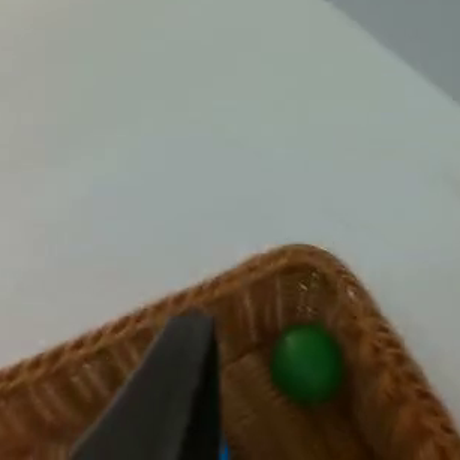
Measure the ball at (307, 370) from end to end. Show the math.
Actual size ≈ 4.6 cm
Opposite edges: (300, 325), (313, 404)
Size in pixels = √((313 - 300)² + (404 - 325)²) = 80 px
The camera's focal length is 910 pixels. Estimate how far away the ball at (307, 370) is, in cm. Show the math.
Depth = focal length · actual size / size in pixels = 910 · 4.6 / 80 = 52.3 cm
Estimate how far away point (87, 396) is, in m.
0.52
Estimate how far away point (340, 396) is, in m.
0.54
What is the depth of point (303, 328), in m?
0.55
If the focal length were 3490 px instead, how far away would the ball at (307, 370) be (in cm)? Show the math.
Depth = focal length · actual size / size in pixels = 3490 · 4.6 / 80 = 200.7 cm
